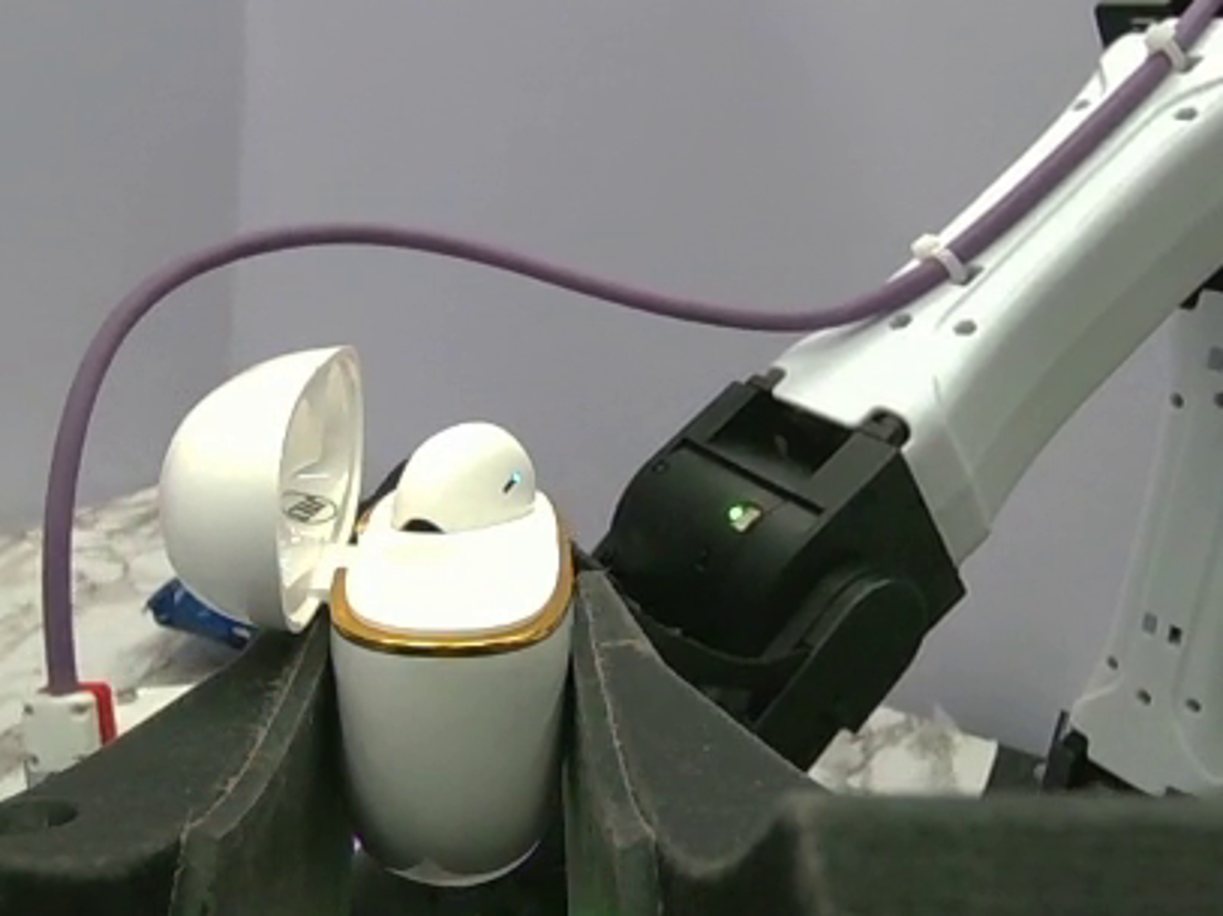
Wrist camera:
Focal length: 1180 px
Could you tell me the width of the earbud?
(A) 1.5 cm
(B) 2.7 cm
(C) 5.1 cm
A

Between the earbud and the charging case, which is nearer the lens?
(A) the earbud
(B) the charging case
B

